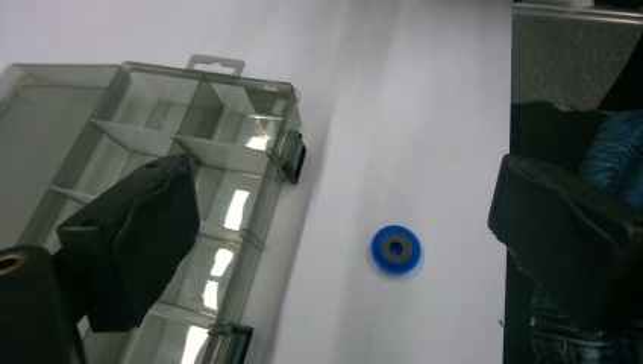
What's the grasp width for the small blue wheel at <396, 249>? No need to be exact. Spell it out. Answer: Twenty-eight millimetres.
What is the depth value of the small blue wheel at <396, 249>? No need to be exact. Spell it out. Answer: One hundred ninety-five millimetres.
